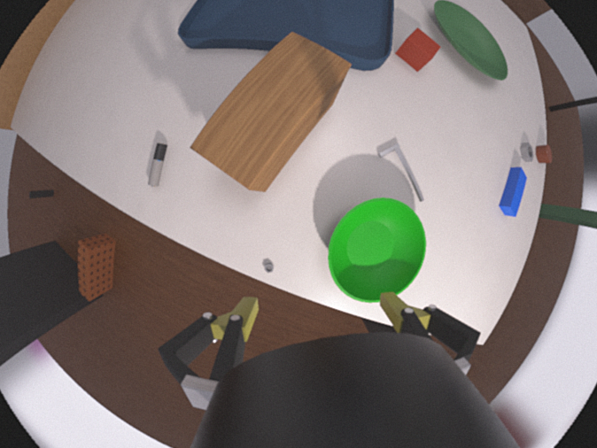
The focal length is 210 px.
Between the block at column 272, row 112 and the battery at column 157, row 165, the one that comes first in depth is the block.
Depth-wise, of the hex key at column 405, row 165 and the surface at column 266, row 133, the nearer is the surface at column 266, row 133.
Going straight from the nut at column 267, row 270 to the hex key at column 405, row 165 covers 19.4 centimetres.
